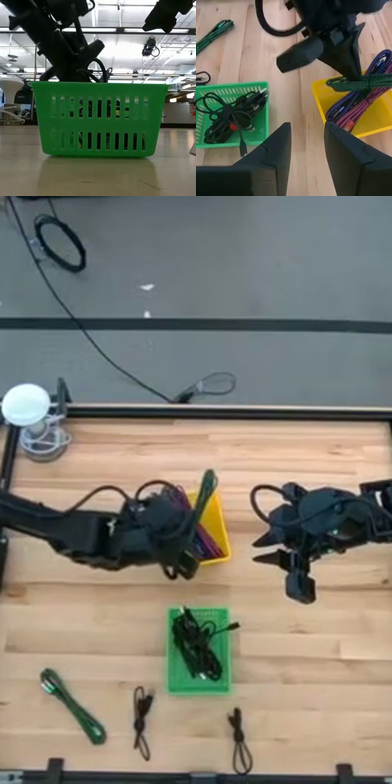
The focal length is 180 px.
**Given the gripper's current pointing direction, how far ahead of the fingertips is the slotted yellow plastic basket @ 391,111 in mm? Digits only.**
205

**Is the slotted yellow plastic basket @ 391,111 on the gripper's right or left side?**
right

